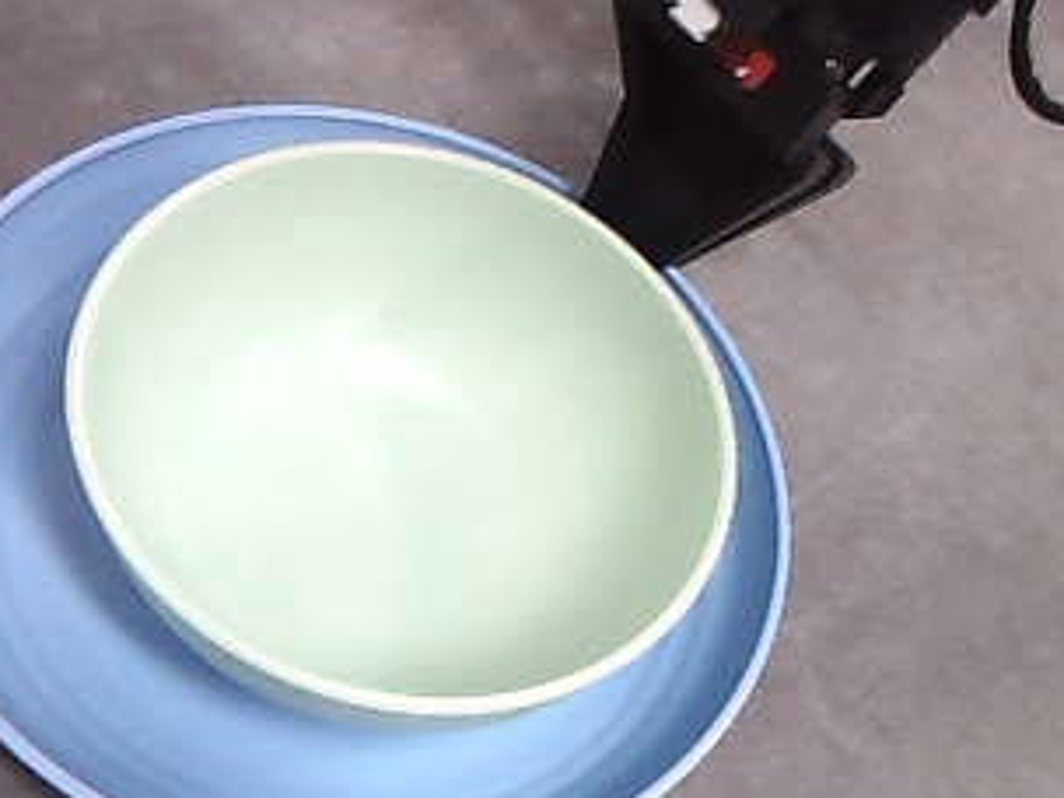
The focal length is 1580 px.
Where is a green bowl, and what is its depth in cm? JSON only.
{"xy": [407, 453], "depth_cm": 40.0}
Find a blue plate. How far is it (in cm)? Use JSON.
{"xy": [36, 624], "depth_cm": 35.7}
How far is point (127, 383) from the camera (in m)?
0.351
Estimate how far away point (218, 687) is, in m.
0.358
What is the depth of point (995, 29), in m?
0.580
